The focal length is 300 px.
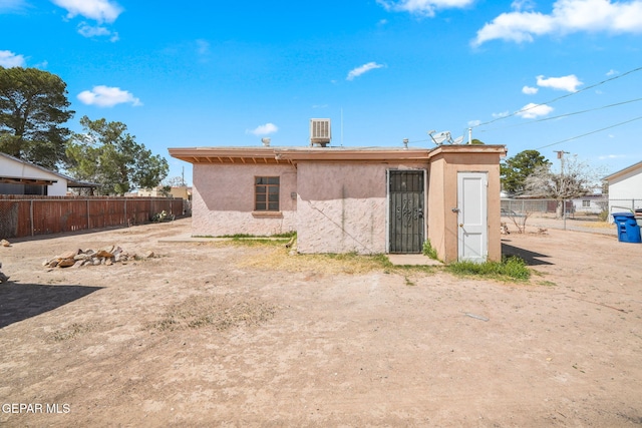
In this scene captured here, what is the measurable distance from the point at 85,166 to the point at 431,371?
30.1 metres

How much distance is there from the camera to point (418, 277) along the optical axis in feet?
22.0

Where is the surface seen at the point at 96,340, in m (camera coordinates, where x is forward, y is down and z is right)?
(3.66, 1.55, -2.75)

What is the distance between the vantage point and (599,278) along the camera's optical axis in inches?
264

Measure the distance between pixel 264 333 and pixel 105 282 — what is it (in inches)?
179

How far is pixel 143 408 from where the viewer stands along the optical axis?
245 centimetres

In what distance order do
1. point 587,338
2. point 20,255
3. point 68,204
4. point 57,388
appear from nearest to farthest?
1. point 57,388
2. point 587,338
3. point 20,255
4. point 68,204

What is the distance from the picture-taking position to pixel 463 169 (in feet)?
24.7

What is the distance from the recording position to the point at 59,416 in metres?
2.36

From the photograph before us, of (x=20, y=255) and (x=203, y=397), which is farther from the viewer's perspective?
(x=20, y=255)

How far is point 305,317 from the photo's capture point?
14.6 ft

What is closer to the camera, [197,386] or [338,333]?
[197,386]

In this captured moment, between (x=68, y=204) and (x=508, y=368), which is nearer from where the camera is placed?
(x=508, y=368)

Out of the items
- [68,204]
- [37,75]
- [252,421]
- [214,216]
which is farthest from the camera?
[37,75]

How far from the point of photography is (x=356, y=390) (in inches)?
106

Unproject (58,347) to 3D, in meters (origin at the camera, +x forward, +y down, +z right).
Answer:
(3.48, 1.55, -3.05)

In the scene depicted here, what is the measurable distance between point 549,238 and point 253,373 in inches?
623

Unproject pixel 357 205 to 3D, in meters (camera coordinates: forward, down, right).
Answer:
(8.96, -0.24, 1.10)

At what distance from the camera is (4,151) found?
80.2 feet

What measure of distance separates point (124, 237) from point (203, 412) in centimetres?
1408

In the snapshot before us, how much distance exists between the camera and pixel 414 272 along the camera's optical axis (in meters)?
7.08

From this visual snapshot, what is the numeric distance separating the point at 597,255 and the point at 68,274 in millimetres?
14984

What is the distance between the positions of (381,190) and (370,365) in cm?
634
